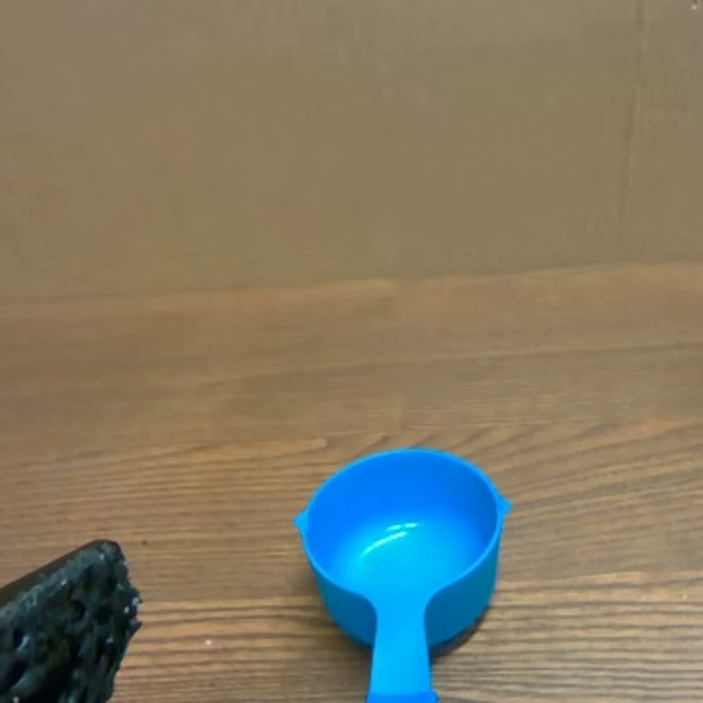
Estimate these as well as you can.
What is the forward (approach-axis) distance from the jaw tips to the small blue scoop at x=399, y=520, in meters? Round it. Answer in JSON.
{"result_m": 0.18}
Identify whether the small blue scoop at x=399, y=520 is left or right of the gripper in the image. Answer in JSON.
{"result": "left"}
